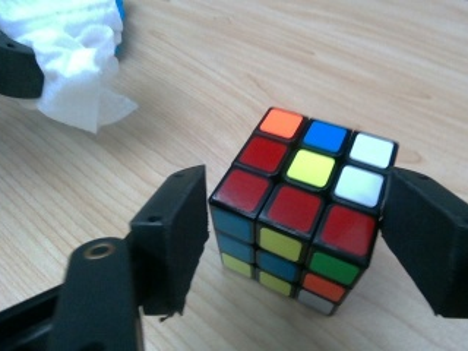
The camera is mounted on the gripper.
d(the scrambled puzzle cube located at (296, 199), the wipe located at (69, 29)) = 14.1 centimetres
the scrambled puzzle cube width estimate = 4.8 centimetres
